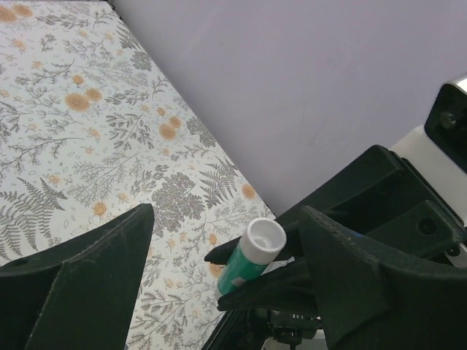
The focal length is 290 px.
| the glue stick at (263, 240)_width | 1.7 centimeters |
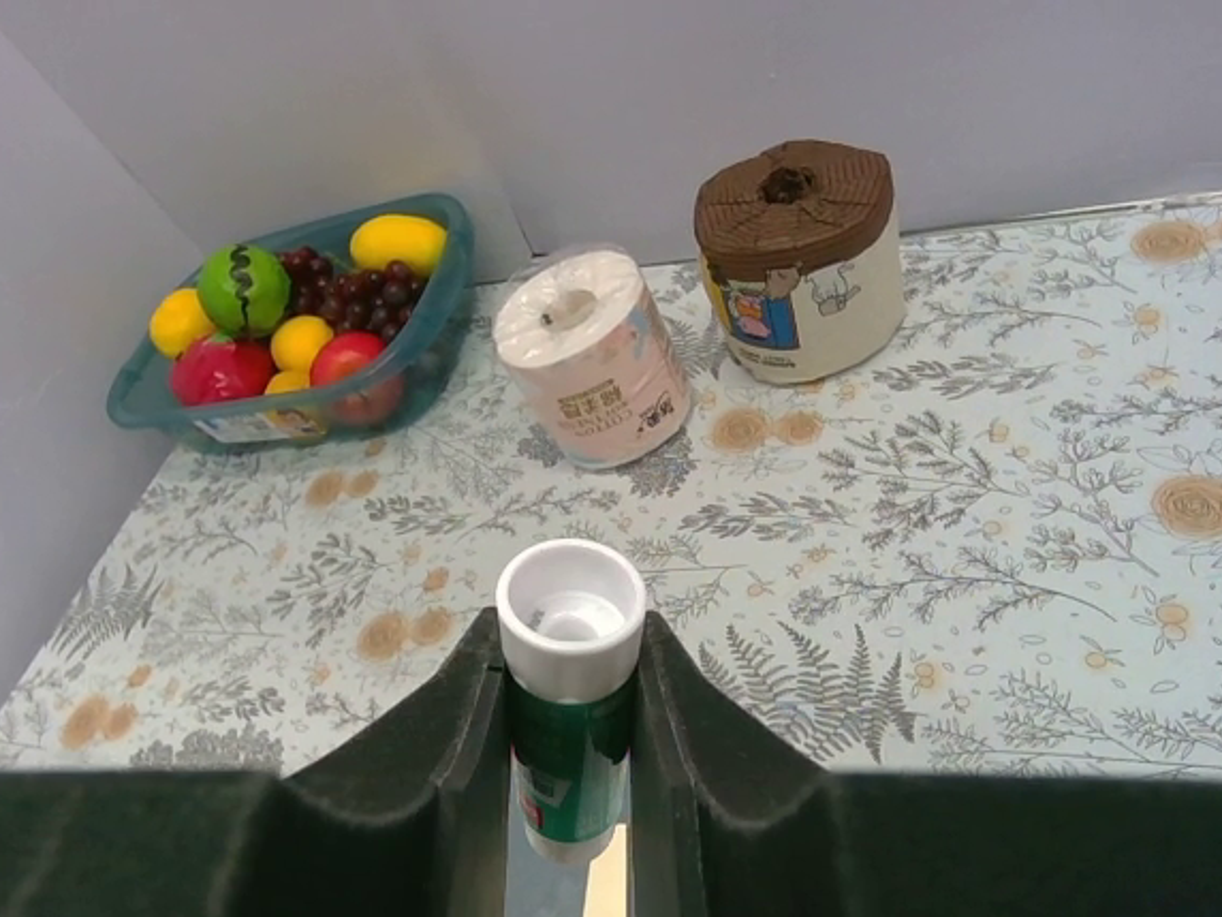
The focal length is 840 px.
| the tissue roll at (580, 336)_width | 10.0 centimeters |
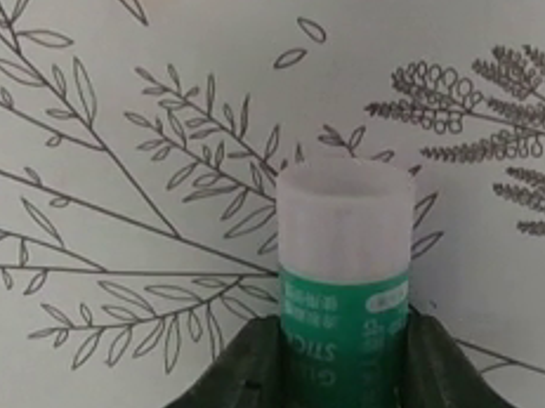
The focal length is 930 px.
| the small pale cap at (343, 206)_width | 1.9 centimeters |
